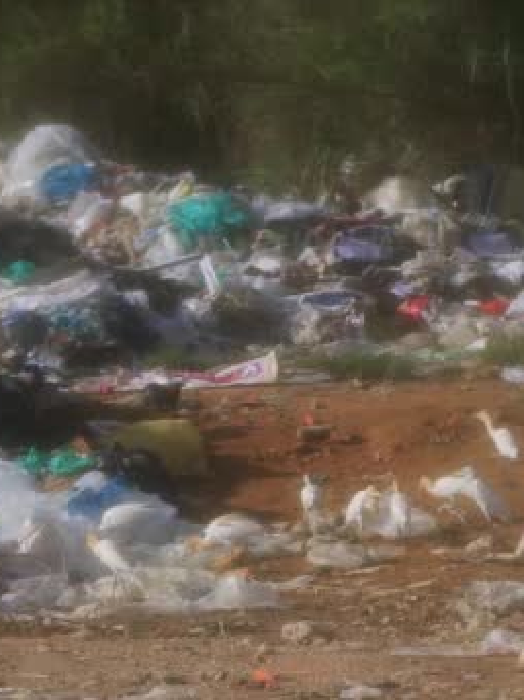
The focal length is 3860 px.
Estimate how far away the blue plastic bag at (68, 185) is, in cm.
2295.3
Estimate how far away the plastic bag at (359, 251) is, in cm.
2037.5
